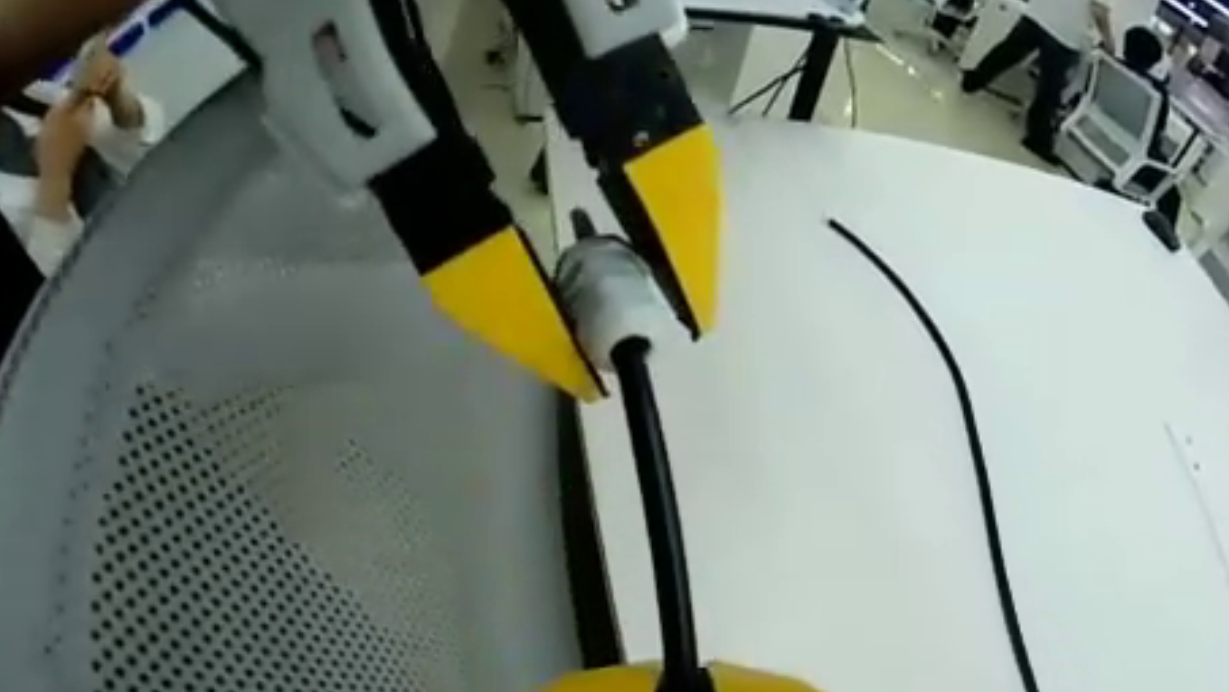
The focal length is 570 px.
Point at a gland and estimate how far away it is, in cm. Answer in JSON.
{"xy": [600, 291], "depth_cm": 11.5}
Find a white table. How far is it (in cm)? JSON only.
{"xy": [855, 438], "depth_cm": 35.4}
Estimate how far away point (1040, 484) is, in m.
0.37
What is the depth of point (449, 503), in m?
0.28
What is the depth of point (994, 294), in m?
0.48
